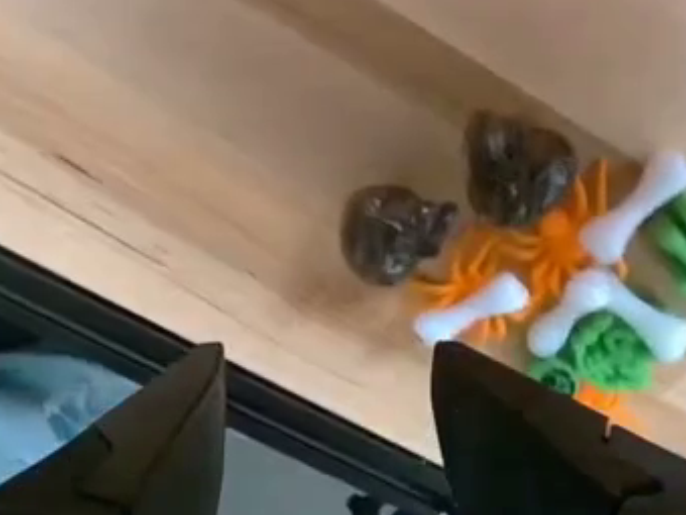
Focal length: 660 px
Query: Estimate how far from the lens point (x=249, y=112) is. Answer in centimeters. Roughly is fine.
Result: 14 cm
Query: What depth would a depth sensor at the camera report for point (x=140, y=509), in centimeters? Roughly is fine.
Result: 6 cm
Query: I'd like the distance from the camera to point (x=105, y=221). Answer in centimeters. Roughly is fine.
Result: 15 cm
